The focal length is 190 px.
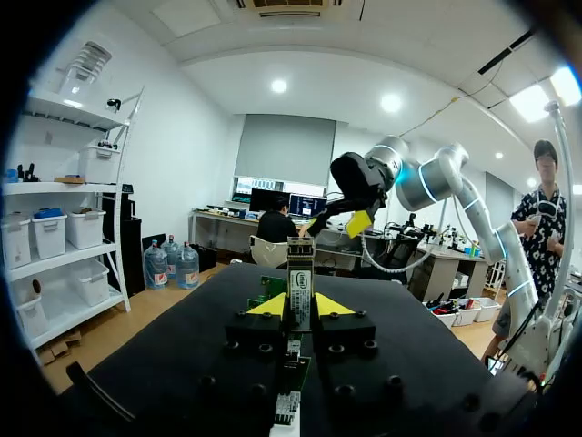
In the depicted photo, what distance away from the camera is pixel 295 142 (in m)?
3.10

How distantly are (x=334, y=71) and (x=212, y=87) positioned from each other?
5.646 ft

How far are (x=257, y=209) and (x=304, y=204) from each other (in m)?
0.72

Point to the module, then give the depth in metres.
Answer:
(299, 274), 0.118 metres

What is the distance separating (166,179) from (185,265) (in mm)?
1086

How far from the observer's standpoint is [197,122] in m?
2.18

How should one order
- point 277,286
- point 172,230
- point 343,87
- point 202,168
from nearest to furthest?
point 277,286, point 343,87, point 172,230, point 202,168

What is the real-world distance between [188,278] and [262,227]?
37.52 inches

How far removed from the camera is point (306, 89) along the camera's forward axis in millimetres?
2095

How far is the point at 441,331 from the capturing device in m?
0.33

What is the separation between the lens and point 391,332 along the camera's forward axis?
13.98 inches

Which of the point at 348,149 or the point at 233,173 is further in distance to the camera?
the point at 233,173

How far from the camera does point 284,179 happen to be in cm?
319.3

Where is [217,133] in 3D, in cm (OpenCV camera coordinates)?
(-136.8, -148.6, 273.7)

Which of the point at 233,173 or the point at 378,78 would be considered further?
the point at 233,173

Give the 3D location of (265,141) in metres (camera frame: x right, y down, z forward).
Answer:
(-0.623, -1.448, 3.176)

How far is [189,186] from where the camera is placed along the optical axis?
7.703 feet

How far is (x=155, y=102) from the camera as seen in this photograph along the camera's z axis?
1.33 metres
